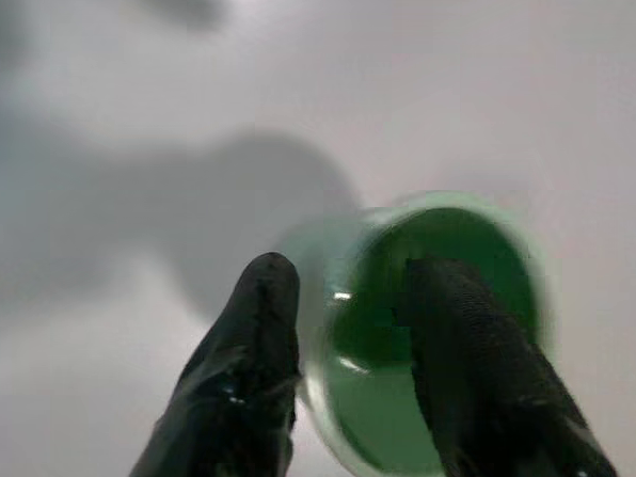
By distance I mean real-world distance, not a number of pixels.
<question>From point column 412, row 334, how far is point column 74, row 321?</question>
<answer>12.9 centimetres</answer>
<question>Which lies at the greater depth: point column 74, row 321 or point column 537, row 363?</question>
<answer>Point column 74, row 321</answer>
<question>What's the depth of point column 412, row 334 in this frame?</question>
<answer>8.7 centimetres</answer>
